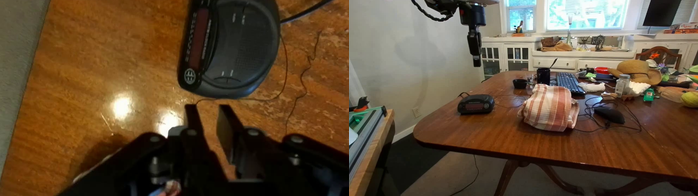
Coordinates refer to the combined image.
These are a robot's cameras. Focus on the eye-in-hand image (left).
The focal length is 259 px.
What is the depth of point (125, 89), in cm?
35.8
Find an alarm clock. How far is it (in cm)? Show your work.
Position in the image: (246, 40)
Edge pixels: (184, 32), (278, 48)
Apparent span = √((278 - 184)² + (48 - 32)²) = 95 px
Physical span ≈ 11.0 cm
Distance = focal length · physical span / apparent span = 259 · 11.0 / 95 = 30.0 cm
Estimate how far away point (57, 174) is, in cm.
39.8
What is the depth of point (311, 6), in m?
0.326
